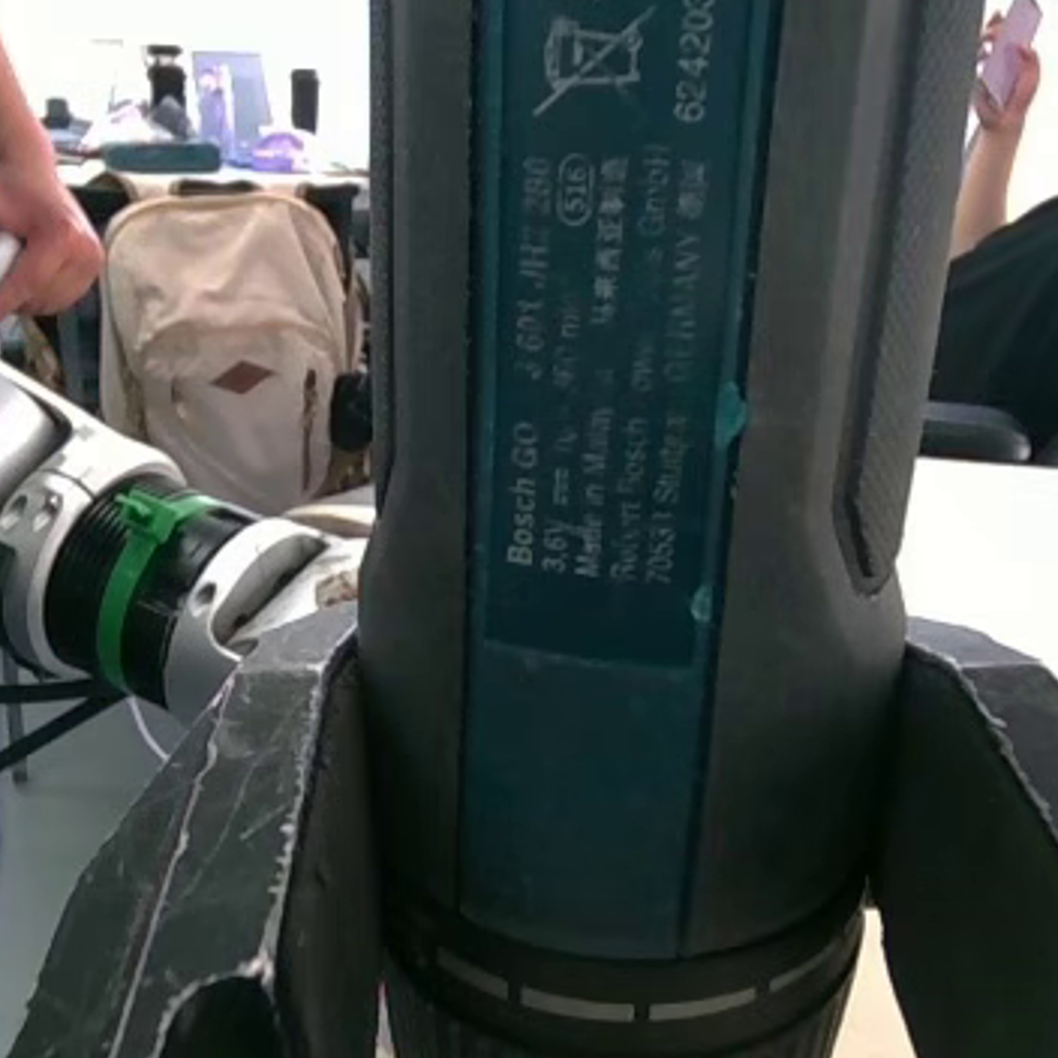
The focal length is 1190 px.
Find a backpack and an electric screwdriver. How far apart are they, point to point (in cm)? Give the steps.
Backpack: pixel (235, 302), depth ≈ 122.9 cm
Electric screwdriver: pixel (674, 61), depth ≈ 6.1 cm
Offset in the image plane ≈ 37.3 cm
Depth offset = 122.9 - 6.1 = 116.8 cm
Distance = √(offset in the image plane² + depth offset²) = √(37.3² + 116.8²) = 122.6 cm
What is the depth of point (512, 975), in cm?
8.1
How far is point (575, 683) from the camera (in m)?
0.072
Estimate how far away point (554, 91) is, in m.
0.062
